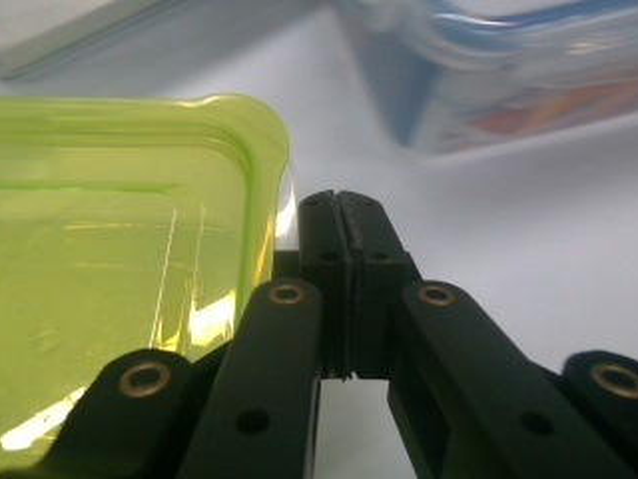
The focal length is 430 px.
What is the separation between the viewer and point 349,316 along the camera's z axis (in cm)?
8.7

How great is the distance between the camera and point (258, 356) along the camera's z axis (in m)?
0.063

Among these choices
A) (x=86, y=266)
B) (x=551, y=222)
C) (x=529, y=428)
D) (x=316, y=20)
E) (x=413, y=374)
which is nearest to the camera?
(x=529, y=428)

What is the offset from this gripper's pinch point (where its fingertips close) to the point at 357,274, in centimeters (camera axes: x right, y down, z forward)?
(0.1, 0.5, -2.7)

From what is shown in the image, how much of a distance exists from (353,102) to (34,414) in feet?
0.497

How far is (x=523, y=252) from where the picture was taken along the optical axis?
0.511 ft

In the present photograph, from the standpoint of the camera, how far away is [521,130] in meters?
0.173

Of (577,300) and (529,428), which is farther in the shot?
(577,300)

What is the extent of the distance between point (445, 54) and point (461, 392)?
0.096 m

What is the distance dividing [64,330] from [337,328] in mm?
89

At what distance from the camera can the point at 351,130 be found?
0.173 m

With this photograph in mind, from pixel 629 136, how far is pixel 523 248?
7.2 centimetres

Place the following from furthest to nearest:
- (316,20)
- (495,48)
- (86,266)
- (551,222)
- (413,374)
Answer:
(316,20)
(551,222)
(86,266)
(495,48)
(413,374)

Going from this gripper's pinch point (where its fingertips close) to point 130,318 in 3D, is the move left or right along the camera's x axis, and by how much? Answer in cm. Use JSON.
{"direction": "left", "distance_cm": 6.4}

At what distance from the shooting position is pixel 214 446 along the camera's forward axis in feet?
0.157

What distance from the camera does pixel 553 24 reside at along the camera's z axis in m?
0.103

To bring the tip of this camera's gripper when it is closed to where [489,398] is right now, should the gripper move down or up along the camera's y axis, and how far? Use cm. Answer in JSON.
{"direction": "down", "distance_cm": 1.8}

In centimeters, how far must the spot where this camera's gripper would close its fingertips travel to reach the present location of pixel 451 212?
6.6

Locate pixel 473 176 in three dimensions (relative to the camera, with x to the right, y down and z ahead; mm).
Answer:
(59, -24, 167)

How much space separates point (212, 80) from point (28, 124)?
0.071 meters

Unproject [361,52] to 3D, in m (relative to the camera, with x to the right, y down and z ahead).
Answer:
(0.019, -0.081, 0.189)

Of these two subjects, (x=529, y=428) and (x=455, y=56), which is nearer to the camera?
(x=529, y=428)

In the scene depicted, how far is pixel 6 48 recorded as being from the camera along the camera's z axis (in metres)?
0.165

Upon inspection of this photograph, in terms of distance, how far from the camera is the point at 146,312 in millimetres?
131

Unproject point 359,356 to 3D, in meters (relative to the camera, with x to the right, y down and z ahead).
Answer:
(0.008, 0.023, 0.086)

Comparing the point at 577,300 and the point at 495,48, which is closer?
the point at 495,48

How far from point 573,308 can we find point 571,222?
3.3cm
